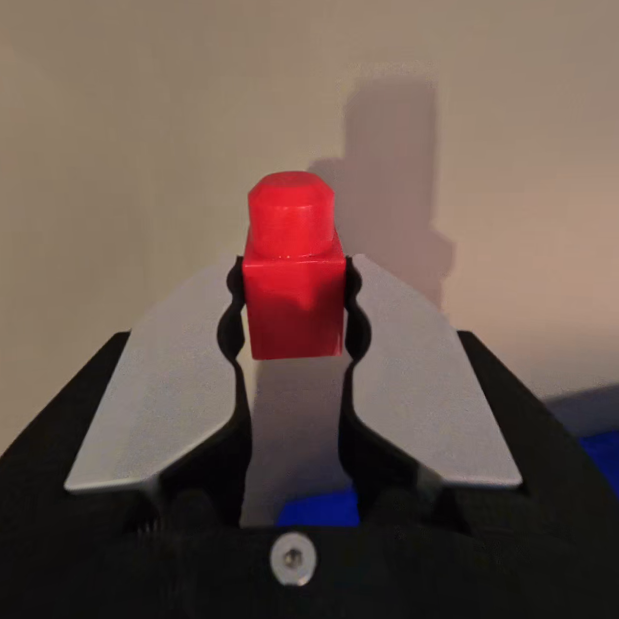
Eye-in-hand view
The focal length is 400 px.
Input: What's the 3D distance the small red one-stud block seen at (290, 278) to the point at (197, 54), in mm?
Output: Approximately 173 millimetres.
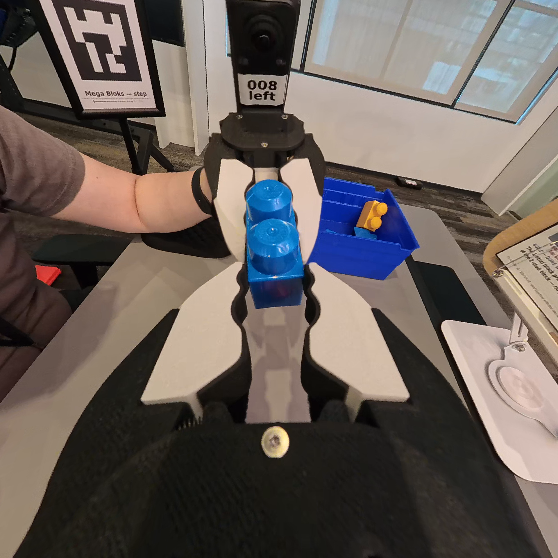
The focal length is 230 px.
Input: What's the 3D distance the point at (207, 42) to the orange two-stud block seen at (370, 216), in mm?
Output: Approximately 2630 millimetres.
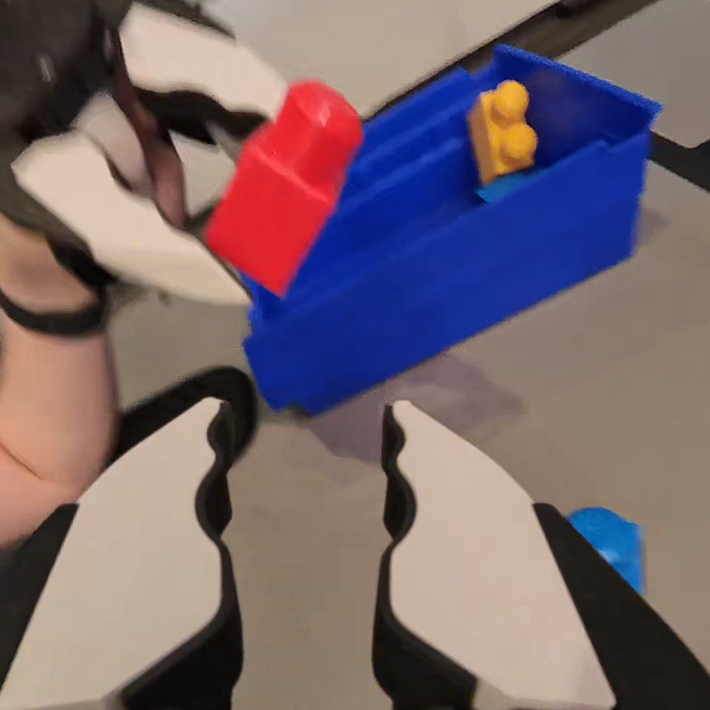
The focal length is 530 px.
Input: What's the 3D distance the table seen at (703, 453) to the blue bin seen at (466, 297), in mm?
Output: Approximately 171 millimetres.
